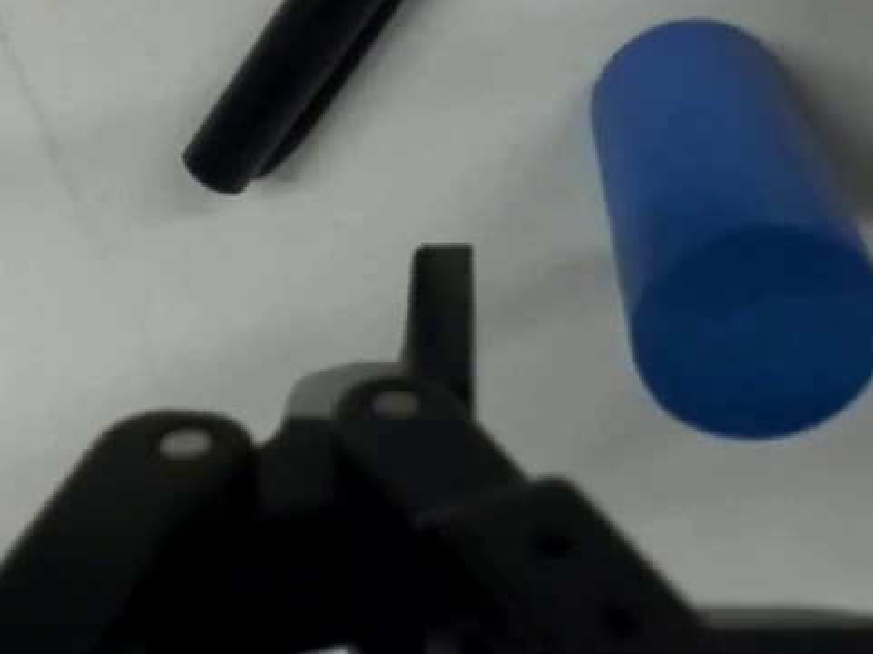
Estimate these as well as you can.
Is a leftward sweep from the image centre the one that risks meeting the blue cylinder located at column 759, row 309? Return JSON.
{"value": "no"}
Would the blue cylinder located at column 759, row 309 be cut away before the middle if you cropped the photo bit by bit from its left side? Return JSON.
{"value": "no"}
